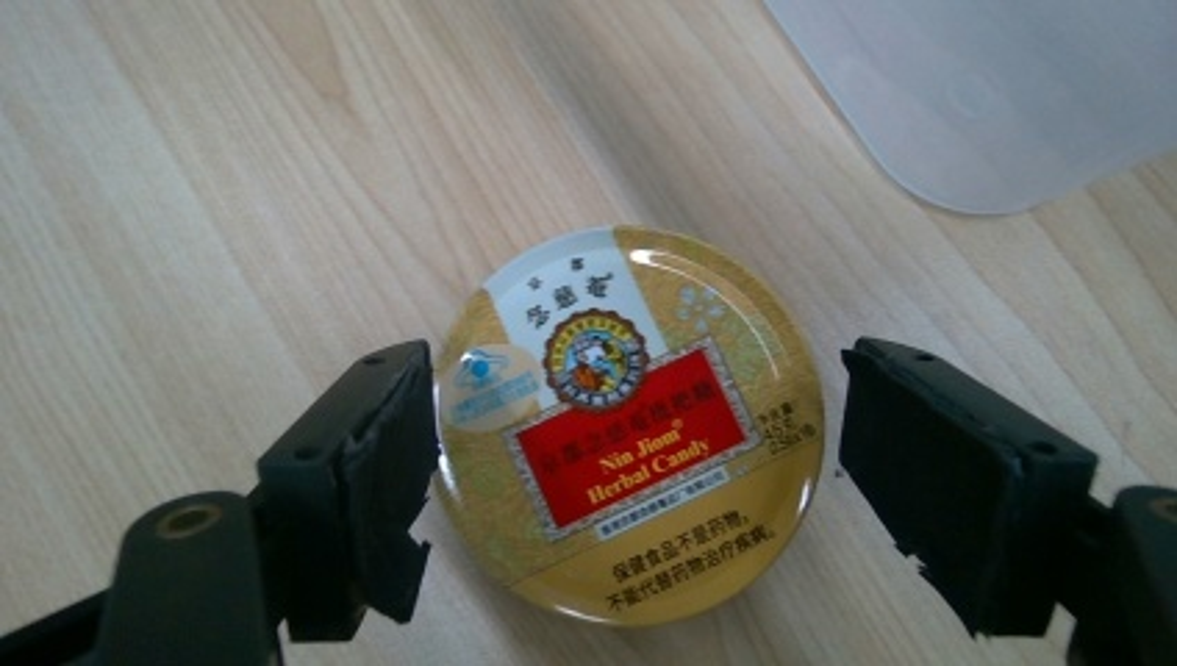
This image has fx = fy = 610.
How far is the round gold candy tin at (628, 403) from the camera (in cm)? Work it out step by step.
True size: about 6.8 cm
Opposite edges: (628, 228), (628, 625)
Size in pixels = 625 - 228 = 397 px
Depth = focal length * true size / size in pixels = 610 * 6.8 / 397 = 10.4 cm
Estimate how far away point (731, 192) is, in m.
0.134
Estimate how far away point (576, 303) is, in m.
0.106
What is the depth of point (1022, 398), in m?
0.129
